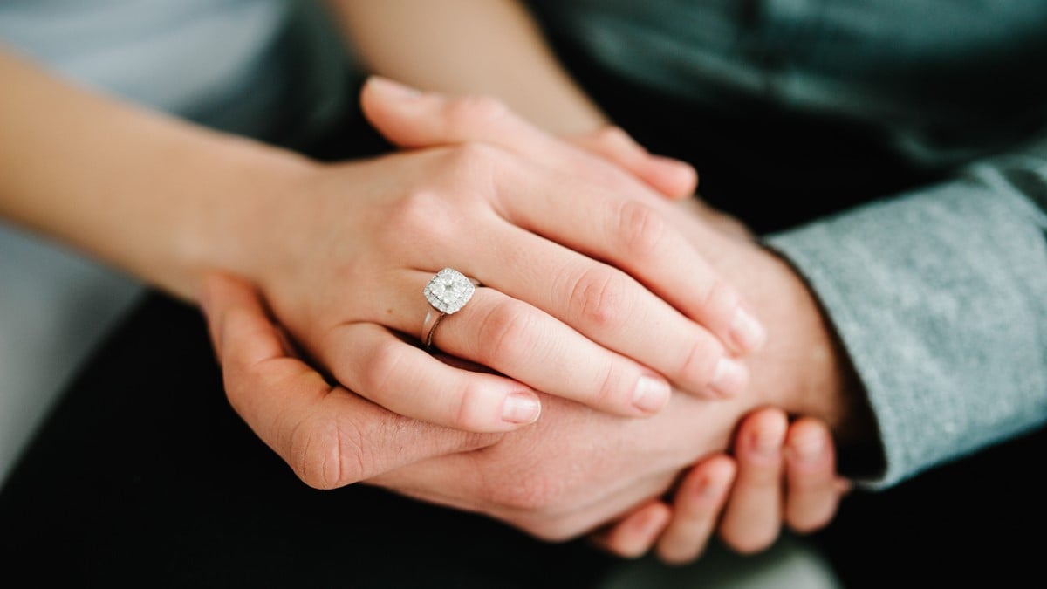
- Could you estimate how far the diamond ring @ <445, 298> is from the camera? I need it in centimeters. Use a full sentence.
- The photo places the diamond ring @ <445, 298> at a depth of 24 cm.
